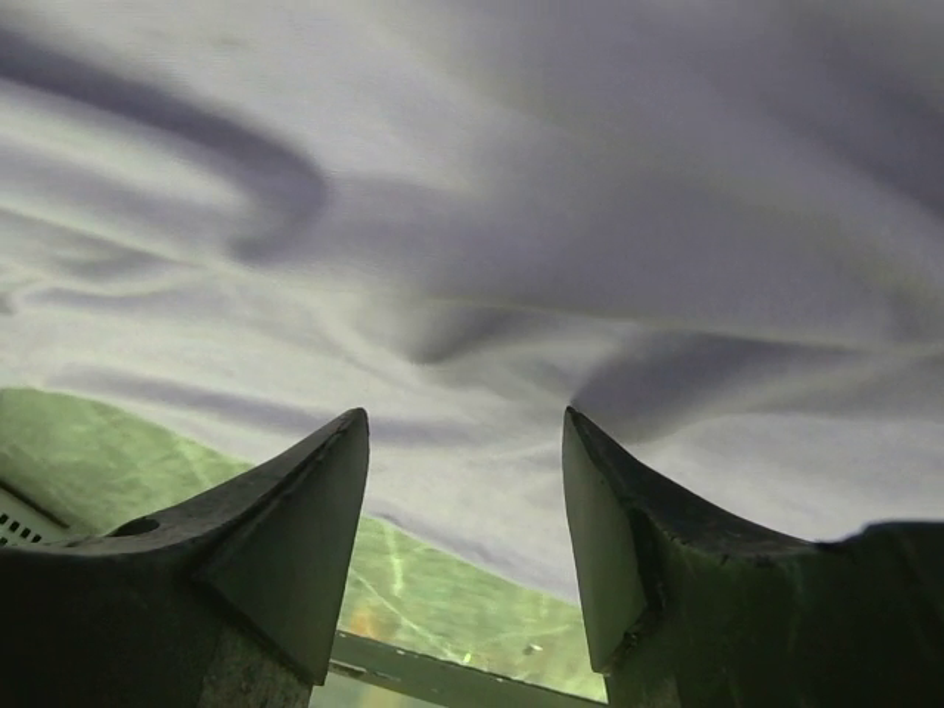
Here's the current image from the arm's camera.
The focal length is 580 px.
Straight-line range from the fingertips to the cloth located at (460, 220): 2.1 inches.
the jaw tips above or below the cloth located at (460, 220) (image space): Below.
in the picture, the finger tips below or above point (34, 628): Above.
